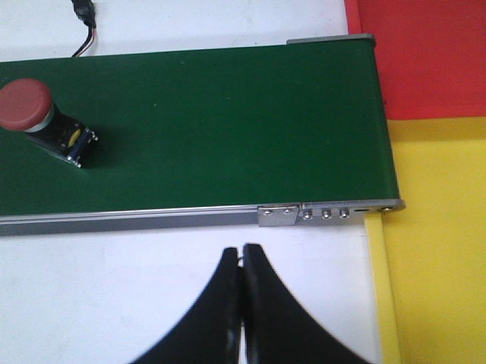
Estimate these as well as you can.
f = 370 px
1. what move, relative to the hand itself, reaches the red-capped button
(A) left 141 mm, down 31 mm and forward 143 mm
(B) right 141 mm, down 31 mm and forward 143 mm
(C) right 141 mm, up 31 mm and forward 143 mm
(D) left 141 mm, up 31 mm and forward 143 mm
D
2. Calculate the end-effector-frame translation, excluding approach, that aligns the gripper with the red tray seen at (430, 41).
(A) right 200 mm and down 61 mm
(B) left 200 mm and down 61 mm
(C) left 200 mm and up 61 mm
(D) right 200 mm and up 61 mm
D
3. What forward advance puts the fingertips level with the red tray?
(A) 189 mm
(B) 335 mm
B
